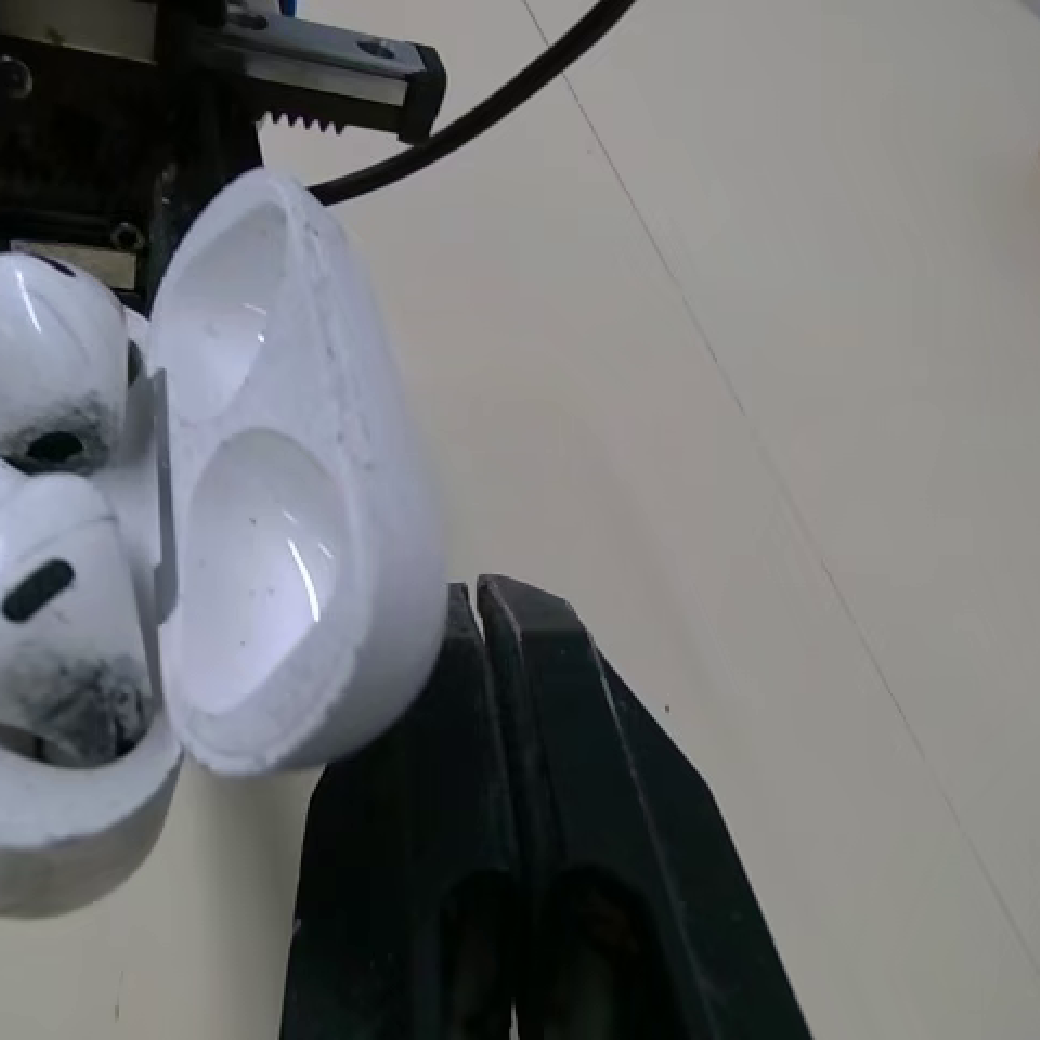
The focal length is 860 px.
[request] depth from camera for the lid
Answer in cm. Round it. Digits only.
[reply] 6
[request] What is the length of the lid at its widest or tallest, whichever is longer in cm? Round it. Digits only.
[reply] 4
